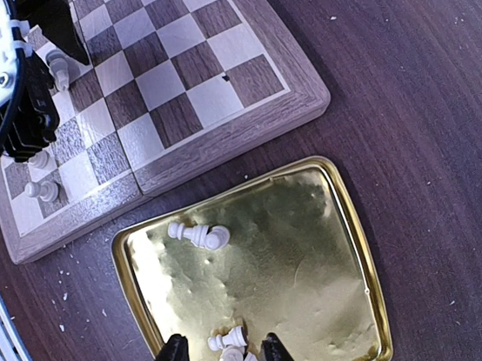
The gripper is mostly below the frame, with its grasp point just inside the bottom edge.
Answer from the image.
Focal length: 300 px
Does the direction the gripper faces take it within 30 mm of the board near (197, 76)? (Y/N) N
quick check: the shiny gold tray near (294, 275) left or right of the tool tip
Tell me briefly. Confirmed: right.
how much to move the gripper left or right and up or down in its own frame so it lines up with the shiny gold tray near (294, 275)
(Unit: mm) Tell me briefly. Move 53 mm right and 51 mm down.
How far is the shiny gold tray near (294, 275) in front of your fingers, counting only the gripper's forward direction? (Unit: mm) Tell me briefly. Looks like 97 mm.
